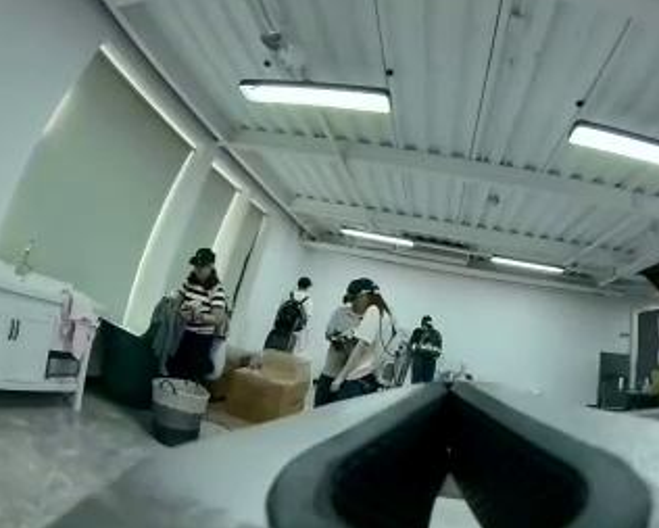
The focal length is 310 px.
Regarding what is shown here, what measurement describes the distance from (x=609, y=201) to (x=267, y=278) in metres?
4.56

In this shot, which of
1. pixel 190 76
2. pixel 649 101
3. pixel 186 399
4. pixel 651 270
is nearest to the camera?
pixel 649 101

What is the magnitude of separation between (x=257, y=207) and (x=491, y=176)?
11.016 feet

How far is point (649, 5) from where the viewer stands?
0.61 meters

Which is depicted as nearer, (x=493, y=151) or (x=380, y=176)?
(x=493, y=151)

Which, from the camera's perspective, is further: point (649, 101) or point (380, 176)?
point (380, 176)

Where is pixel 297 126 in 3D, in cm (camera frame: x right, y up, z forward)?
(-37.3, 134.7, 303.6)

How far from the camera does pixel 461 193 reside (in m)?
3.19

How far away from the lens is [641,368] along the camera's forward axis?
2.75 m

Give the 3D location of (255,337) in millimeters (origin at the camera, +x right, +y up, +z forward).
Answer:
(-1108, -1072, 4845)

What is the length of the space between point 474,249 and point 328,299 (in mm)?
2344

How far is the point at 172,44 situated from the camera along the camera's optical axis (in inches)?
92.26

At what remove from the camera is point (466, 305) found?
14.179 feet

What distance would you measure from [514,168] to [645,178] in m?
1.28

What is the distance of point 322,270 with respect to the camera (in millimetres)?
5101

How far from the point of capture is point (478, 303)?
425.8 cm

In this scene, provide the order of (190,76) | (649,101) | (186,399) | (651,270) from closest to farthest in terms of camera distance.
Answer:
(649,101) → (186,399) → (190,76) → (651,270)

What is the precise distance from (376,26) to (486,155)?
4.953ft

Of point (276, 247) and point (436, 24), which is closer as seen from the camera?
point (436, 24)

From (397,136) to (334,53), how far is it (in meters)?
0.98

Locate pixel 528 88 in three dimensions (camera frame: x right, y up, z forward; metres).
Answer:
(1.240, 1.158, 1.559)

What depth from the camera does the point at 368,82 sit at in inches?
83.19

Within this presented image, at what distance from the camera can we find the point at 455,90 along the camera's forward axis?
1859 mm
